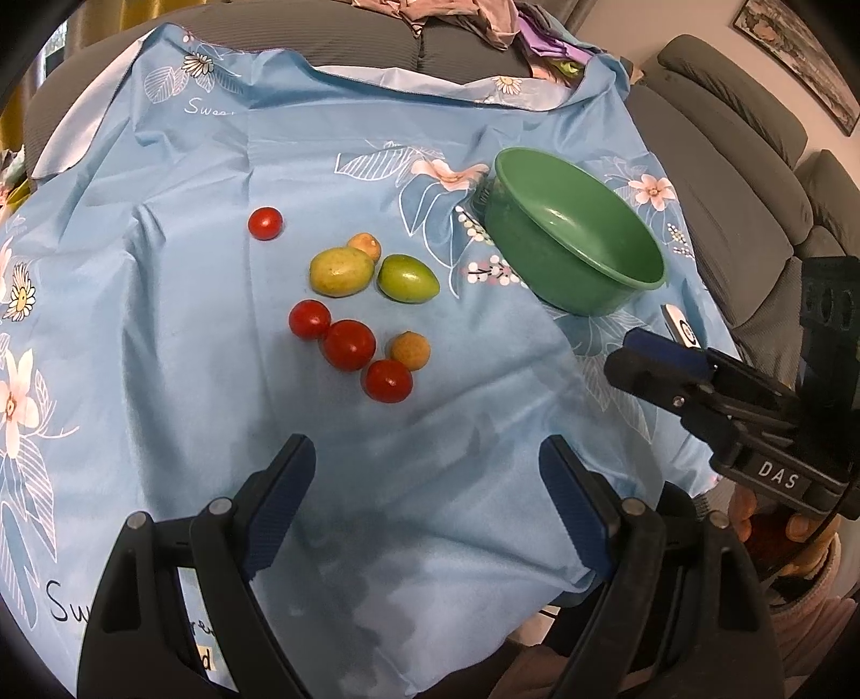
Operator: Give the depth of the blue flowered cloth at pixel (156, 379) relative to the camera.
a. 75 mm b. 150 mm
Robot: b
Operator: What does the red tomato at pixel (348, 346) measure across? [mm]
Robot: 30 mm
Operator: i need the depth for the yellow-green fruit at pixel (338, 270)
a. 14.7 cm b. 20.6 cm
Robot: b
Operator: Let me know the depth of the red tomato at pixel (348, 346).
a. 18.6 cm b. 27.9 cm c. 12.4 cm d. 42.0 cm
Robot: a
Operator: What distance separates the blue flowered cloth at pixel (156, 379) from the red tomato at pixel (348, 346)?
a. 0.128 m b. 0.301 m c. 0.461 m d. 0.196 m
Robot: a
